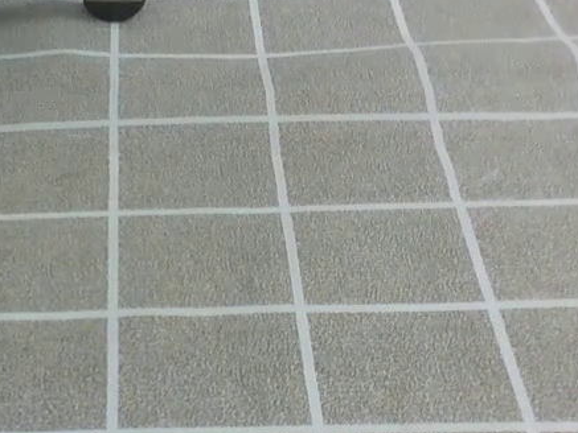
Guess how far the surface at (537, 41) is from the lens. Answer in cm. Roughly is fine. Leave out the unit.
39

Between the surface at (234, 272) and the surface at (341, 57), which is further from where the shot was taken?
surface at (341, 57)

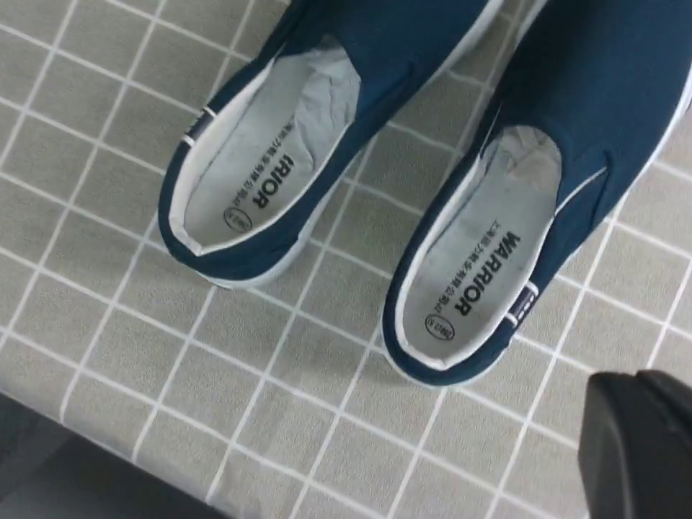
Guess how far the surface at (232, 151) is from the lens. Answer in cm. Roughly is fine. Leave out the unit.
32

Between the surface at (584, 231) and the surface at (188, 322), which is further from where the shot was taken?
surface at (188, 322)

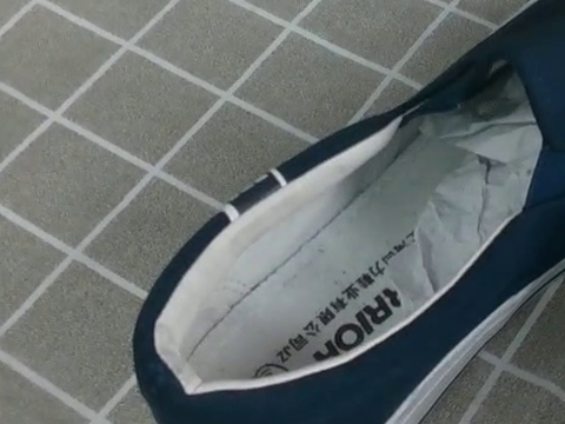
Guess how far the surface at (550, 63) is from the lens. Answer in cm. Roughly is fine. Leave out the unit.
30

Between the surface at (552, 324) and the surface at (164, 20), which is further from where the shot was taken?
surface at (164, 20)

